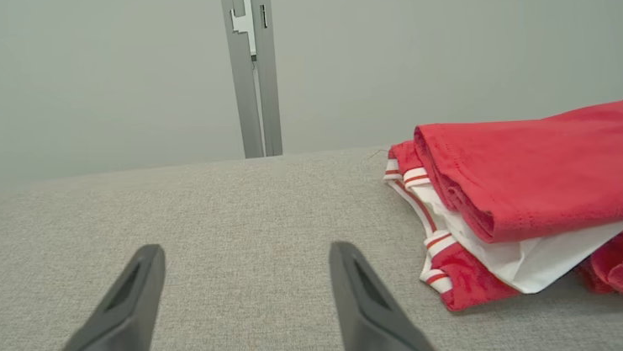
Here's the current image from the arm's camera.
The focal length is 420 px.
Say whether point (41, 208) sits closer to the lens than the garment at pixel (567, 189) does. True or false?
False
